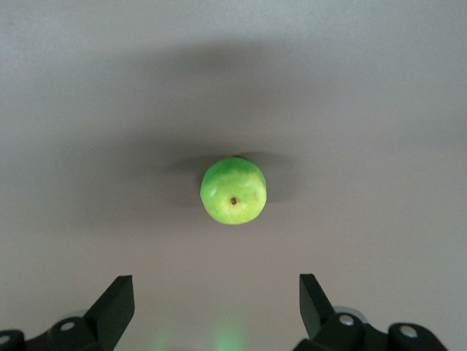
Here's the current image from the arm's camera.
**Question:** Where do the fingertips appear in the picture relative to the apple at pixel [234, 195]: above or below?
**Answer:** below

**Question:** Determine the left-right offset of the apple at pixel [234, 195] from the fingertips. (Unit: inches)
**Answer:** 0.5 inches to the right

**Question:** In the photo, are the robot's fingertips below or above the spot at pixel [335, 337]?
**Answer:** above

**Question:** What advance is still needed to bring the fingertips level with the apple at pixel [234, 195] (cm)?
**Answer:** 16.8 centimeters

